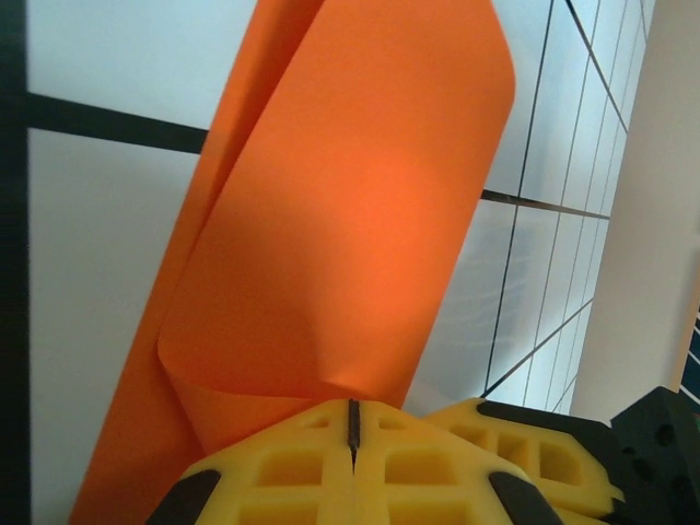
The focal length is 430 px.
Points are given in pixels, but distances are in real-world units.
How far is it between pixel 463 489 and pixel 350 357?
0.052 meters

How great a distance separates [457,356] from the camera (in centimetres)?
18.0

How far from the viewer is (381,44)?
9.3 centimetres

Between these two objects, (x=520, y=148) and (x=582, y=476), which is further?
(x=520, y=148)

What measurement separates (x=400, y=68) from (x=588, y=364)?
616 mm

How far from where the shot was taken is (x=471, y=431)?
0.124m

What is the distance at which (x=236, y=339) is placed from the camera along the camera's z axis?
0.262ft

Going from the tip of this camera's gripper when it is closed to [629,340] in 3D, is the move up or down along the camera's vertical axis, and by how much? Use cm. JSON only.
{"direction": "down", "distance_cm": 6.6}

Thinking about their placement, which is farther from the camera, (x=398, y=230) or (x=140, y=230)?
(x=398, y=230)

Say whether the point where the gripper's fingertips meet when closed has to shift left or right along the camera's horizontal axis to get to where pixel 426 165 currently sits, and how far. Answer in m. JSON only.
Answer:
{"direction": "right", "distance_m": 0.020}

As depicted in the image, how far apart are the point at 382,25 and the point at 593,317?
23.78 inches

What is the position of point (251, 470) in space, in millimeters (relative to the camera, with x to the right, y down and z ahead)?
(-15, 31, 65)

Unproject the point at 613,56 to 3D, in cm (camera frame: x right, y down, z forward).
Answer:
(20.9, -16.5, 33.8)

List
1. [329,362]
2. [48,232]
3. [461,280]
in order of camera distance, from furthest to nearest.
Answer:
[461,280] > [329,362] > [48,232]

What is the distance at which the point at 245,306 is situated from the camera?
3.14 inches

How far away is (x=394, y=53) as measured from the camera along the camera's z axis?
0.319ft

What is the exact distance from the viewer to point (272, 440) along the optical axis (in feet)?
0.241

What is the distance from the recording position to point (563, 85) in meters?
0.235

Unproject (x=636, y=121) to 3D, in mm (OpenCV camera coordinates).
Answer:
(362, -180, 538)

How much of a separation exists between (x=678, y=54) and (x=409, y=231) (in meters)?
0.604

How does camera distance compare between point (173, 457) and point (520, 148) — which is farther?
point (520, 148)

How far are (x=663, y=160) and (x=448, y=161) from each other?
0.550 metres

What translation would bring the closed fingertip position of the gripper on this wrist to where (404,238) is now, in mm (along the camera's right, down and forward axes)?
(14, -41, 23)

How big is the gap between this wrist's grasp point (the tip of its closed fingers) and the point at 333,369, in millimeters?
14

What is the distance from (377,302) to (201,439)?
0.054 meters

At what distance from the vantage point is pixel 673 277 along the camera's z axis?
536 mm

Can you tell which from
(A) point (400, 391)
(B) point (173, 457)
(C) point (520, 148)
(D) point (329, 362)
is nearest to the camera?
(B) point (173, 457)
